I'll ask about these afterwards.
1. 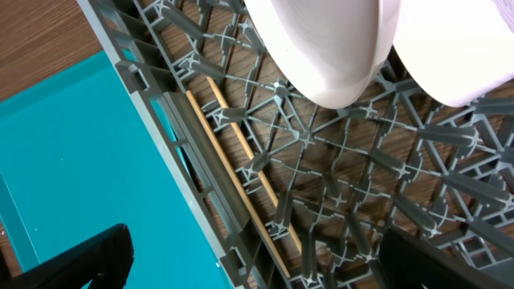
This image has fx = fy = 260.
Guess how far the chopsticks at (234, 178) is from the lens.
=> Roughly 29.8 centimetres.
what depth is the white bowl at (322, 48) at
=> It's 21.2 centimetres away.
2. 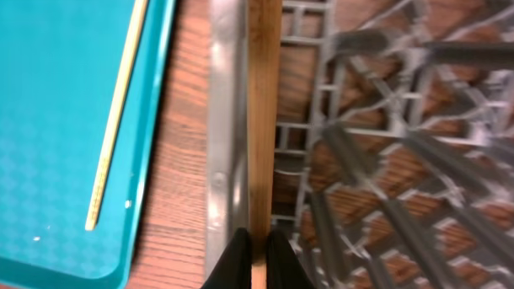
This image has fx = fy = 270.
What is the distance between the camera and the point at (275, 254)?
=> Somewhere near 7.4 centimetres.
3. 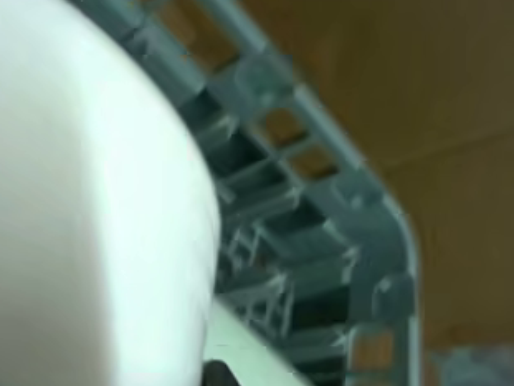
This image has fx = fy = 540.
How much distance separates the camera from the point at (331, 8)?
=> 38.5 centimetres, roughly.
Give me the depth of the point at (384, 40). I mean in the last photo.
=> About 38.9 centimetres from the camera.
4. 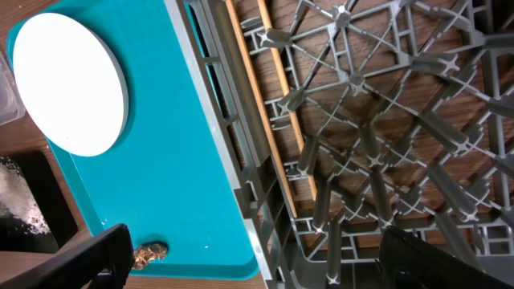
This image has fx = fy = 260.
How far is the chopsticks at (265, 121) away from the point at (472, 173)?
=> Around 20.8 centimetres.
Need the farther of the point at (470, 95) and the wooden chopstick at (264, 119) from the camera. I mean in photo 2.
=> The farther one is the point at (470, 95).
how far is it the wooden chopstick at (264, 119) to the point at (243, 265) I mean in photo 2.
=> It's about 4.0 centimetres.
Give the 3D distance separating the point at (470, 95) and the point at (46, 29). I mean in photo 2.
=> Straight line: 28.5 centimetres.
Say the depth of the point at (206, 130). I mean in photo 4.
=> Approximately 32.5 centimetres.
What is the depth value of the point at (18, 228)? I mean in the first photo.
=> About 38.5 centimetres from the camera.
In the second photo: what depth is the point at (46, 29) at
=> Roughly 18.4 centimetres.
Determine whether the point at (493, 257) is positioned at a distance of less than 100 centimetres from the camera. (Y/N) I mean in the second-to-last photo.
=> Y
